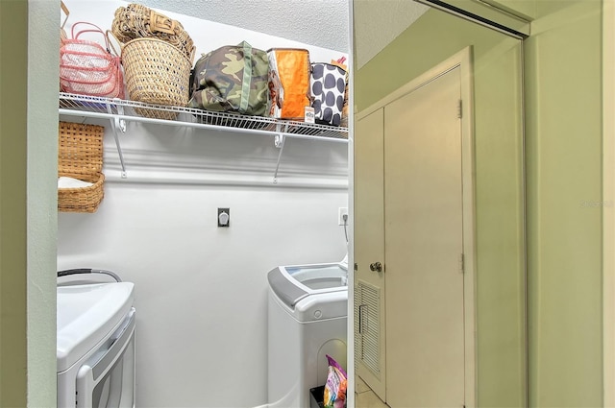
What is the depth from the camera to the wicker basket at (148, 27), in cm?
123.3
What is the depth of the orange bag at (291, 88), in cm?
148.6
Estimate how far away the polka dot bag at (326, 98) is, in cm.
153.1
